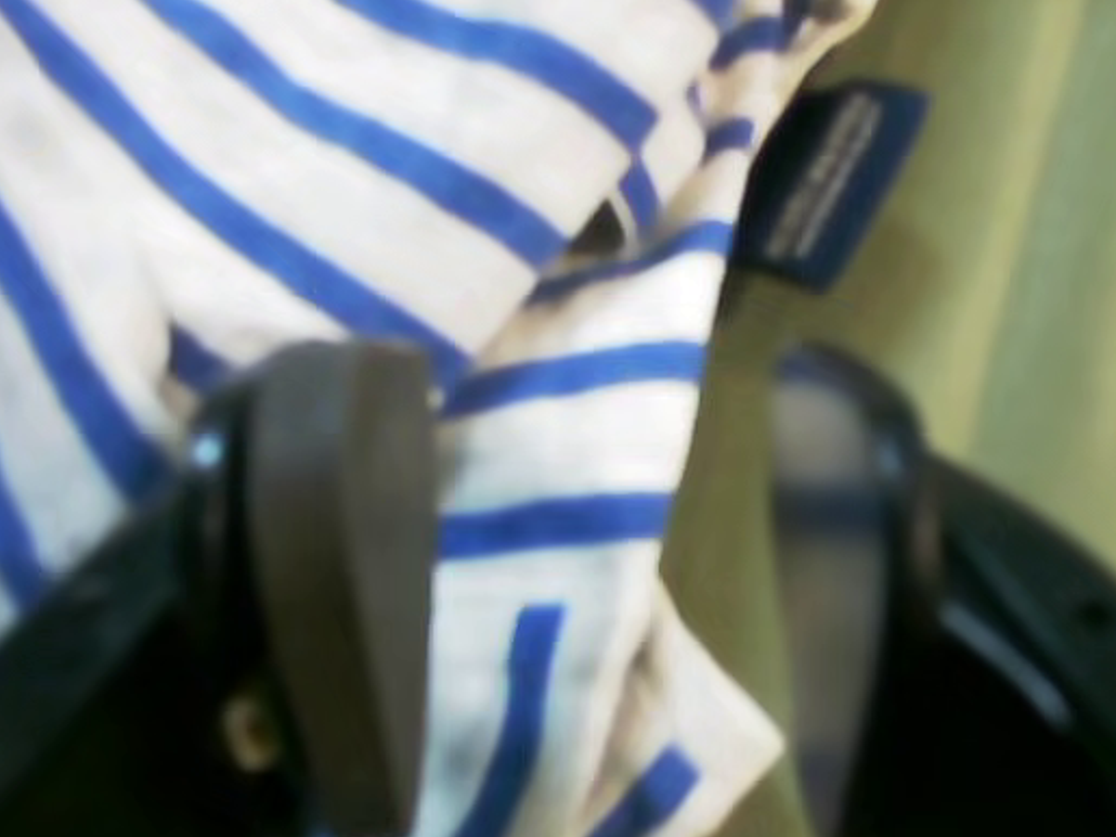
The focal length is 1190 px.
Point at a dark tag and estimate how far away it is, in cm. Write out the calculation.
Pixel: (831, 181)
Edges: (775, 275), (871, 81)
Span in the image = sqrt((871 - 775)^2 + (275 - 81)^2) = 216 px
Actual span ≈ 3.3 cm
Depth = focal length * actual span / span in the image = 1190 * 3.3 / 216 = 18.2 cm
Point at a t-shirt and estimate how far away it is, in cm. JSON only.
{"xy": [529, 651], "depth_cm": 14.1}
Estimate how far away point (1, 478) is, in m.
0.14
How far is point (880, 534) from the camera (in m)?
0.09
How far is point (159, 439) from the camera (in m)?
0.14
